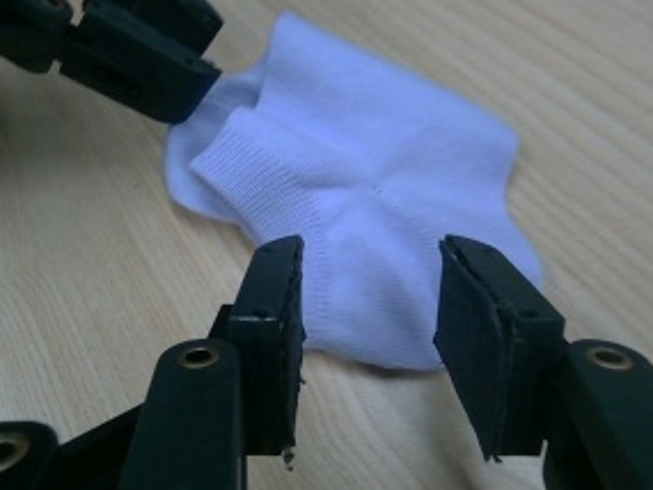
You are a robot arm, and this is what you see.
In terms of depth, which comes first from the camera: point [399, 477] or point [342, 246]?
point [399, 477]

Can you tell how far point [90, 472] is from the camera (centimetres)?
6.2

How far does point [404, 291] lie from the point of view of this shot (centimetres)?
13.2

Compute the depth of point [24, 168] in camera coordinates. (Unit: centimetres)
17.7

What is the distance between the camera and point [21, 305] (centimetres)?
14.8

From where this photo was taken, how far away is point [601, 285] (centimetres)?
13.3

